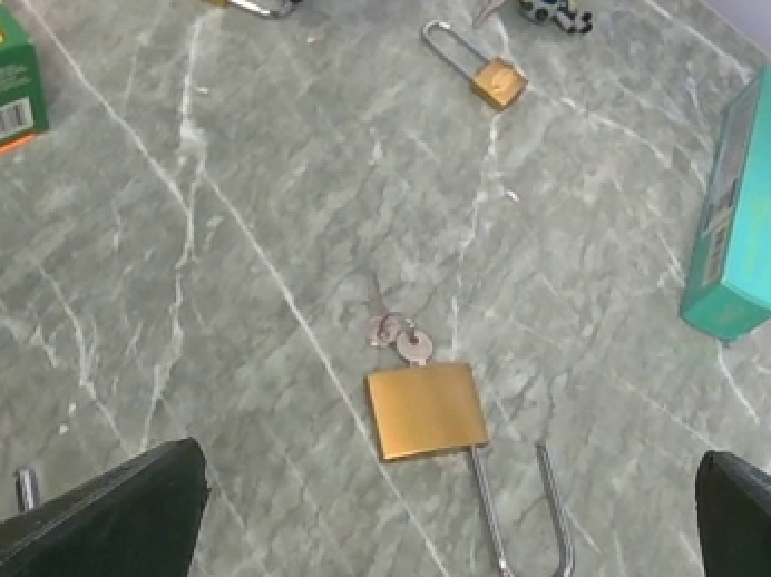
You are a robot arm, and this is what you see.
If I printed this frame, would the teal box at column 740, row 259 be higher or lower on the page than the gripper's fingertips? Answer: Higher
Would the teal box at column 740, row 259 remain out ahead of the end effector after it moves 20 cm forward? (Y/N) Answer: Y
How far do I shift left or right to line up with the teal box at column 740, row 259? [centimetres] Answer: Right: 15.1 cm
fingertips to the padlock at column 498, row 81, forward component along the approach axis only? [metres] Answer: ~0.402 m
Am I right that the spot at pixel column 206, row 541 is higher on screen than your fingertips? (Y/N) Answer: N
